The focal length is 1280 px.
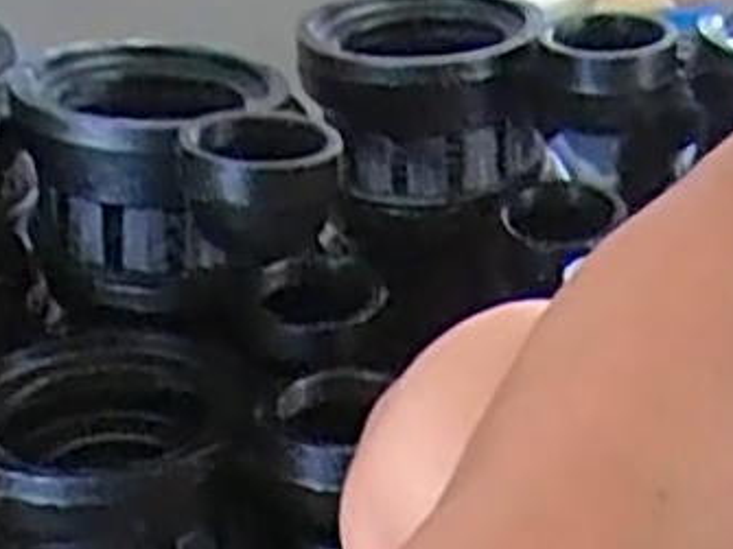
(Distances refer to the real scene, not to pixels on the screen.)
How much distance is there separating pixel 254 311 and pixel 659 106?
0.247m

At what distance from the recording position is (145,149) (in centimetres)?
64.2

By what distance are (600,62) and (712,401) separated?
0.410 m

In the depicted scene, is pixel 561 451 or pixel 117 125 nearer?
pixel 561 451

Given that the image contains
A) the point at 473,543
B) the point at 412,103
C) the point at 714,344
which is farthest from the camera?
the point at 412,103

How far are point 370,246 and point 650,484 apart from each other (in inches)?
18.04

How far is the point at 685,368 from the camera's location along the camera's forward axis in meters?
0.301

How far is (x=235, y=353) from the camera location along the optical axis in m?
0.666

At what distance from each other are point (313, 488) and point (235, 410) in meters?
0.107

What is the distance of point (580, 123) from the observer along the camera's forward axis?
2.260 ft

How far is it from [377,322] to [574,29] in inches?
7.88

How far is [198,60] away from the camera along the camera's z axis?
0.739 m

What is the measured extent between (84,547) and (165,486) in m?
0.048

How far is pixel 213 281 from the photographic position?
2.216 feet

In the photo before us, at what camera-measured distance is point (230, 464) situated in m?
0.579

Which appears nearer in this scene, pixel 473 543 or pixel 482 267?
pixel 473 543

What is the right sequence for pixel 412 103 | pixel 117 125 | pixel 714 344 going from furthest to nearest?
pixel 412 103
pixel 117 125
pixel 714 344

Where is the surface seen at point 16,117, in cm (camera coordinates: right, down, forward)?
(-17.3, -7.8, 64.4)

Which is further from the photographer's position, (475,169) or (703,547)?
(475,169)

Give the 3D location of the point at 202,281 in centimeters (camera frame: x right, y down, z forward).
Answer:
(-8.6, 0.4, 67.6)

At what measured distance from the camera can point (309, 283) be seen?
2.265ft

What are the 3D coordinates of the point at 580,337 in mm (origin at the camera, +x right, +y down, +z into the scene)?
(54, 16, 320)

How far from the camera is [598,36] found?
703 mm
